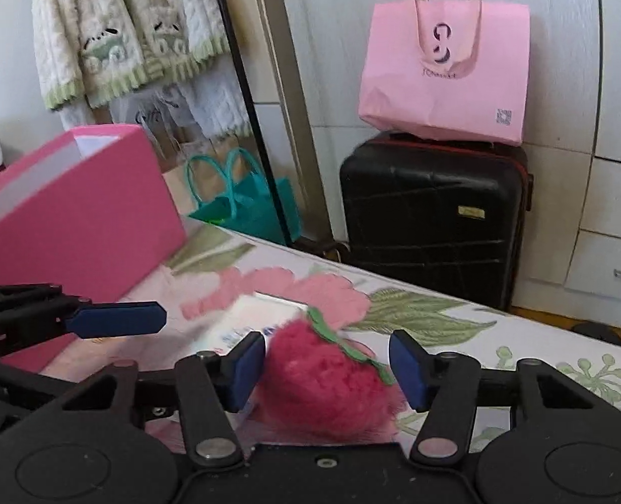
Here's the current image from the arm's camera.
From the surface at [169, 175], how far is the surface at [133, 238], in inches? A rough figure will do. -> 34
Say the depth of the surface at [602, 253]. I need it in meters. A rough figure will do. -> 0.70
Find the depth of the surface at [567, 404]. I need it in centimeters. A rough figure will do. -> 7
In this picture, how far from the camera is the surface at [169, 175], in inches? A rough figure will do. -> 41
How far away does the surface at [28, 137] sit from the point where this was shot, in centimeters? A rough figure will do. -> 114
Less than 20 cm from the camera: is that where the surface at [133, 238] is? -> no
